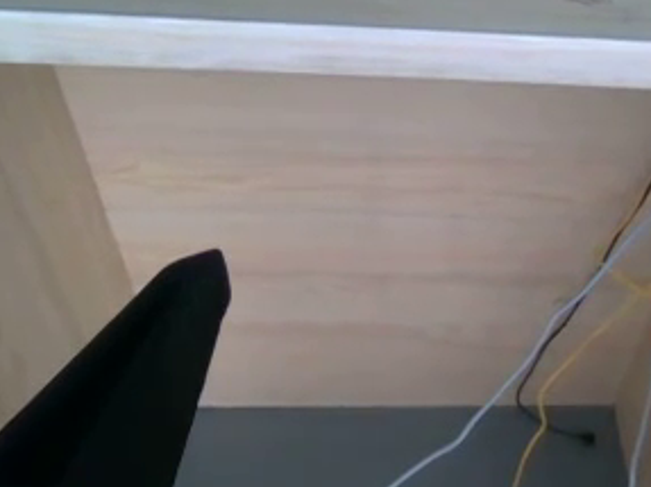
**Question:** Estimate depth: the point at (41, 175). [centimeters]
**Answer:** 84.9 centimeters.

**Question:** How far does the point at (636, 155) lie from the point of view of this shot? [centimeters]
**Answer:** Roughly 87.2 centimeters from the viewpoint.

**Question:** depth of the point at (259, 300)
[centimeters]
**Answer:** The point at (259, 300) sits about 109.5 centimeters away.

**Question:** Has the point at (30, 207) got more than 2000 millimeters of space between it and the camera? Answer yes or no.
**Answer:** No

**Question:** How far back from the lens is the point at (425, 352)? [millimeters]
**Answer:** I'd say 1151 millimeters.

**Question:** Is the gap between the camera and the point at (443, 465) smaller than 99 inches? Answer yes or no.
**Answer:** Yes

